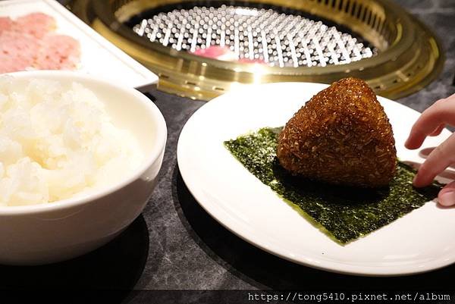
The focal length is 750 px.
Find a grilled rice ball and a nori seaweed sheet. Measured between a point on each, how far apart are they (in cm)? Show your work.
Grilled rice ball: at (340, 138), depth ≈ 48.5 cm
Nori seaweed sheet: at (331, 199), depth ≈ 48.6 cm
Offset across the image ≈ 4.0 cm
Depth offset = 48.6 - 48.5 = 0.1 cm
Distance = sqrt(offset across the image^2 + depth offset^2) = sqrt(4.0^2 + 0.1^2) = 4.0 cm
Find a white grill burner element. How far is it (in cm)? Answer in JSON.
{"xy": [255, 35], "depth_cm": 74.4}
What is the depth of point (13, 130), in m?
0.408
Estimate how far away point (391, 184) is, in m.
0.505
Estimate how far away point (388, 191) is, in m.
0.498
